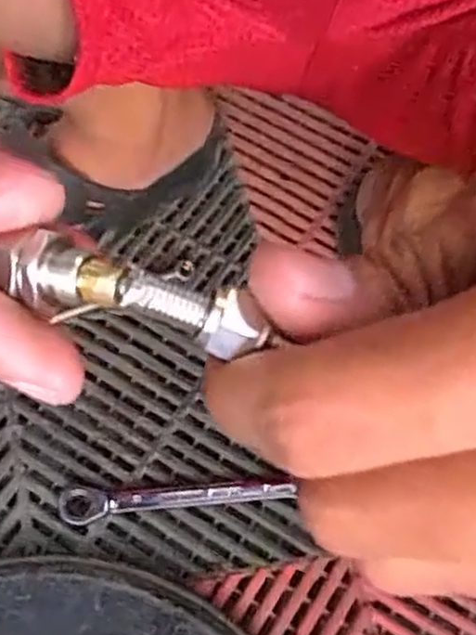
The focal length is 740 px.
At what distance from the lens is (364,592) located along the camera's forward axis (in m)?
0.45

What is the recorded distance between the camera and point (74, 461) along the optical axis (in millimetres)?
470

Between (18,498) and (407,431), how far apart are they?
15.87 inches

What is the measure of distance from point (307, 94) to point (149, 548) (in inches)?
11.07

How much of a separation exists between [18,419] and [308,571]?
213 millimetres

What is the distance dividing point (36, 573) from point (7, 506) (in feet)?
0.20

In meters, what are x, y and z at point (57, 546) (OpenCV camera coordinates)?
(-0.113, 0.144, 0.441)

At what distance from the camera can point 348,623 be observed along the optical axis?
1.444ft

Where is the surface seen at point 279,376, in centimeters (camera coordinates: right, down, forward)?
(0.6, 0.9, 10.9)

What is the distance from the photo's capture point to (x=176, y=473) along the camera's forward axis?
479 millimetres

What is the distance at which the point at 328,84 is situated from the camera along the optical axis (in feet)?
1.42

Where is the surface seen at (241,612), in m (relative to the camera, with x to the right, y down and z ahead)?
(0.003, 0.180, 0.435)

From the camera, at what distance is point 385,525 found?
0.12 meters

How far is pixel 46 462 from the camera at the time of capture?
0.47m

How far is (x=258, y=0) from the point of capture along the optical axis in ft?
1.24

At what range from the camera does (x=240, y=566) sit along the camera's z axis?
45.2 cm
